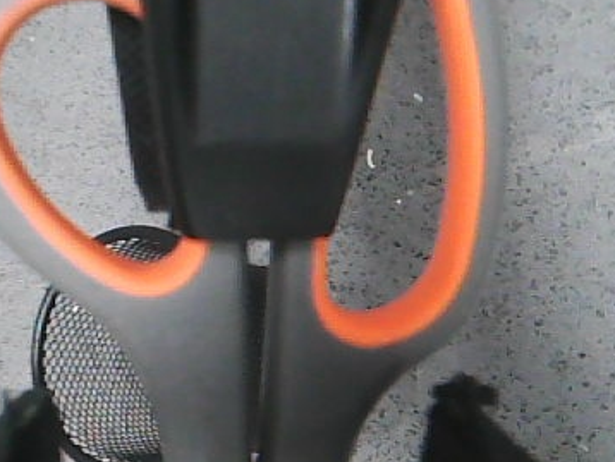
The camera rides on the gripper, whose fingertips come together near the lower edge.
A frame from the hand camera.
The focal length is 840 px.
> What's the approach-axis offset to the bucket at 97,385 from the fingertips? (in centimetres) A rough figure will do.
19 centimetres
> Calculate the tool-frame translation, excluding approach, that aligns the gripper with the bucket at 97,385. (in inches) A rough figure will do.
Left: 2 inches, down: 4 inches
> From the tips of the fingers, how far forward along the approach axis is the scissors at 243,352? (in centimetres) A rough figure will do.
1 centimetre
